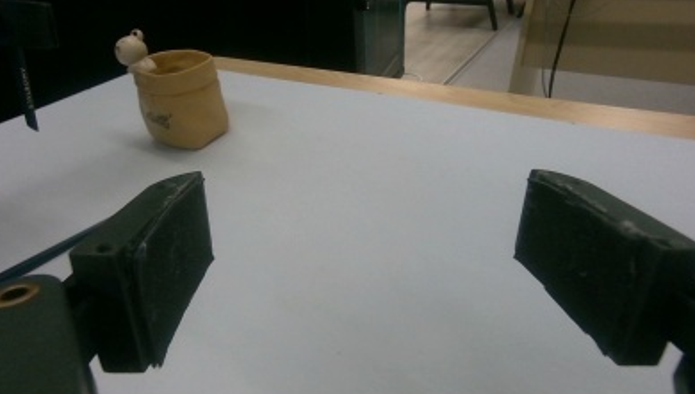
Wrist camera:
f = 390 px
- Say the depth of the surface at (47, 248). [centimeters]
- 27.4 cm
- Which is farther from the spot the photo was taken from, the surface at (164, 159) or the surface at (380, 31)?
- the surface at (380, 31)
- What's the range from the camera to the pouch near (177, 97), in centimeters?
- 34.4 cm
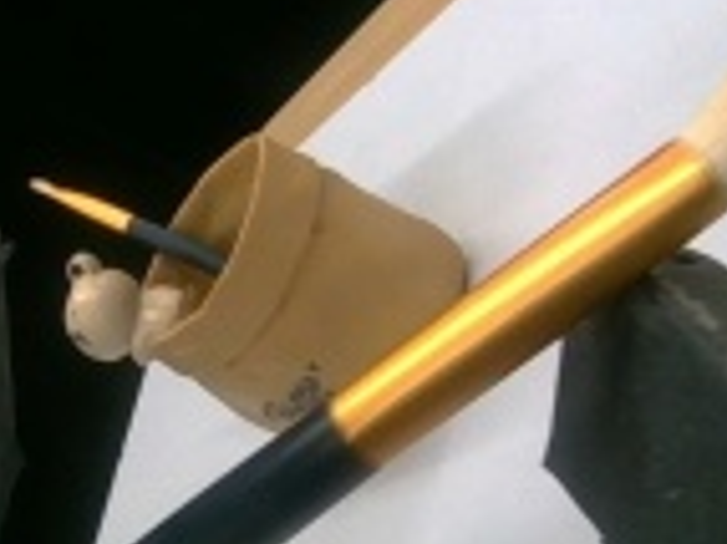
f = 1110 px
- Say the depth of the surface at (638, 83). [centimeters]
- 31.4 cm
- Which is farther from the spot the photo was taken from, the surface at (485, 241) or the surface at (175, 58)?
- the surface at (175, 58)
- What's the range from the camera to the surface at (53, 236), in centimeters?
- 128.5 cm
